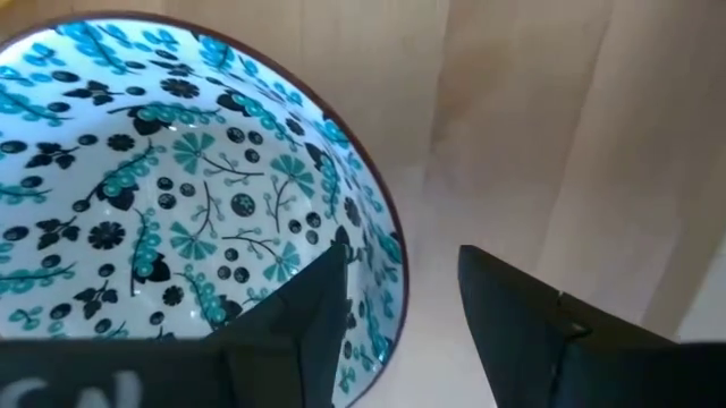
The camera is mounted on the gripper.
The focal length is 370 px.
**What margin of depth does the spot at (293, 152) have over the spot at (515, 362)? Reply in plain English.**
From the viewpoint, the spot at (293, 152) is farther than the spot at (515, 362) by approximately 0.056 meters.

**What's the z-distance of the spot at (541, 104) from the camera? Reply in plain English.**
The camera sees the spot at (541, 104) at a depth of 0.115 meters.

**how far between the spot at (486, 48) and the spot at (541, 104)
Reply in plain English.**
Taking depth into account, the spot at (486, 48) and the spot at (541, 104) are 0.025 meters apart.

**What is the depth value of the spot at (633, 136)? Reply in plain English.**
Looking through the camera, the spot at (633, 136) is about 0.115 meters away.

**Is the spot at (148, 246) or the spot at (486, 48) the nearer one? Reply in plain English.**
When the spot at (148, 246) and the spot at (486, 48) are compared by distance to the camera, the closer is the spot at (486, 48).

